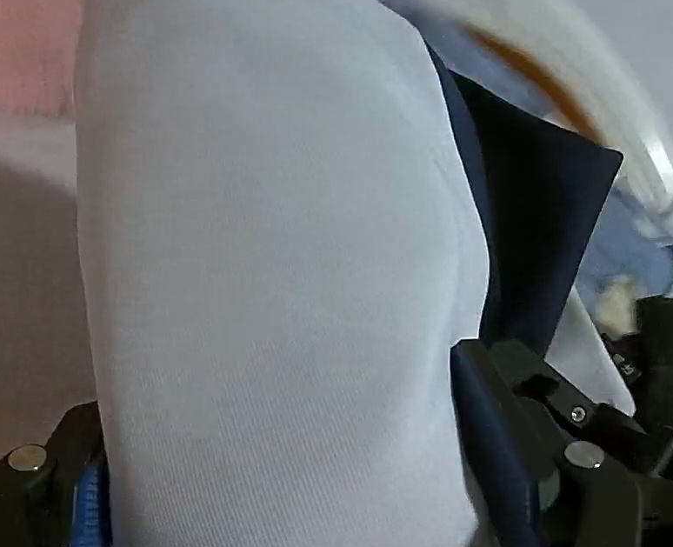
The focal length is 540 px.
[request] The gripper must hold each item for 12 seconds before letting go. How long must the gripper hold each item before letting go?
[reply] 12 seconds
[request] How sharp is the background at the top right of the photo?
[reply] It is blurry and out of focus.
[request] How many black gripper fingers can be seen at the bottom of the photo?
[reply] Two
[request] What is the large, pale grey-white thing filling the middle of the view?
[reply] A piece of cloth
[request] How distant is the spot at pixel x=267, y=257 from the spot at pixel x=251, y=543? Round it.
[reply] 0.05 m.
